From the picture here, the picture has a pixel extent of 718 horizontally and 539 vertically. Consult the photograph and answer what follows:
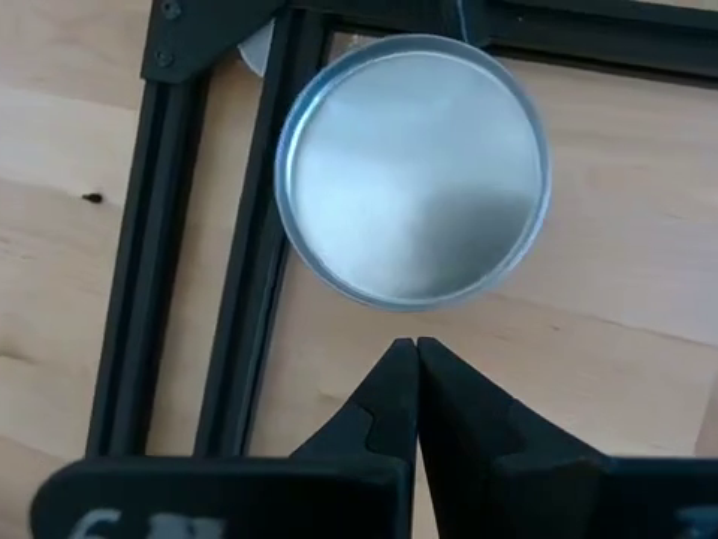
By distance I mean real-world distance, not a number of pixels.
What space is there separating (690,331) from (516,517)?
0.189 m

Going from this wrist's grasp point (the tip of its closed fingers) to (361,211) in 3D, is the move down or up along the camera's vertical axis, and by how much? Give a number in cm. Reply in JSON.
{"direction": "up", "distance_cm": 3.5}

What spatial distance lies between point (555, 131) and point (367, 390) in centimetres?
16.8

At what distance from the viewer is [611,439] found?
0.205 m

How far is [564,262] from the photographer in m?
0.205

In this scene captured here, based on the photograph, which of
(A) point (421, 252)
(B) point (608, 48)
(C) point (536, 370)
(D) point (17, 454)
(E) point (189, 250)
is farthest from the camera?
(D) point (17, 454)

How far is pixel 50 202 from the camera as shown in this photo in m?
0.253

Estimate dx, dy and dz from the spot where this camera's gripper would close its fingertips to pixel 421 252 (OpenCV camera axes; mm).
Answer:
(4, -24, 13)

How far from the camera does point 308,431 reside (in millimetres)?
232

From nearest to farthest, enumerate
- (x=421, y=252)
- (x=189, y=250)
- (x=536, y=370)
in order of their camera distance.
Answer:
(x=421, y=252) < (x=536, y=370) < (x=189, y=250)

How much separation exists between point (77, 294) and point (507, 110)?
23.4 cm

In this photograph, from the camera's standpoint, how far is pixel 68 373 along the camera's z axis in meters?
0.256

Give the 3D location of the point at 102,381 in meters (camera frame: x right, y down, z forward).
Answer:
(-0.122, 0.053, 0.229)

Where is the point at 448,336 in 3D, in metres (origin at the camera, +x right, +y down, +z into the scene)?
(0.040, 0.030, 0.217)

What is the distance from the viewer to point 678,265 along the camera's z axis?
0.196 m

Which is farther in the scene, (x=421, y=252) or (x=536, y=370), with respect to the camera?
(x=536, y=370)

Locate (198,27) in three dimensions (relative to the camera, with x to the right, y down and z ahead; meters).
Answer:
(-0.068, -0.103, 0.206)

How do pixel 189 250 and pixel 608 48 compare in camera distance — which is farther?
pixel 189 250

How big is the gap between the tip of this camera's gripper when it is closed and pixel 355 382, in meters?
0.122

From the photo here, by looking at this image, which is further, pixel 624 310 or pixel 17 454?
pixel 17 454

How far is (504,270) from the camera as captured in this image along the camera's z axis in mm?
116

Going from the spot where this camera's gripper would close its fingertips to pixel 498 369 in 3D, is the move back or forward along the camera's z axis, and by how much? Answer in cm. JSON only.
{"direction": "forward", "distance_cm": 10.3}

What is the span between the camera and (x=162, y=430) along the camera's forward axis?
246 mm

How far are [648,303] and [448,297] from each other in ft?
0.418

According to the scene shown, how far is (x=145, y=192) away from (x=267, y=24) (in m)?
0.092

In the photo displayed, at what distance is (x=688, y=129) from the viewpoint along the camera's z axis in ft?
0.630

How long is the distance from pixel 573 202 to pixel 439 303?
4.50 inches
